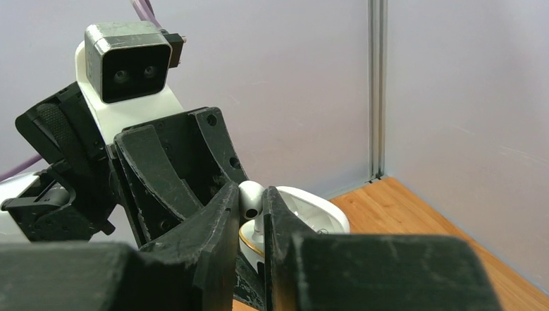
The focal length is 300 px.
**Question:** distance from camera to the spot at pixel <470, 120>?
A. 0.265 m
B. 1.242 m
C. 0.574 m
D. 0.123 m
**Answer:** C. 0.574 m

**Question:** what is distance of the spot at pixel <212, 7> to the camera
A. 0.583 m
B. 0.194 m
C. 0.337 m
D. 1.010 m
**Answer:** A. 0.583 m

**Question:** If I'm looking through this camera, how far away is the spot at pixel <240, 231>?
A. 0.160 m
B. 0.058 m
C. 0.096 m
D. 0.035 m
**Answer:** A. 0.160 m

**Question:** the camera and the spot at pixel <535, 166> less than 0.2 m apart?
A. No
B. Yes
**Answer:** A. No

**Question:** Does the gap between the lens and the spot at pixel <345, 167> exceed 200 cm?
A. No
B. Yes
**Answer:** A. No

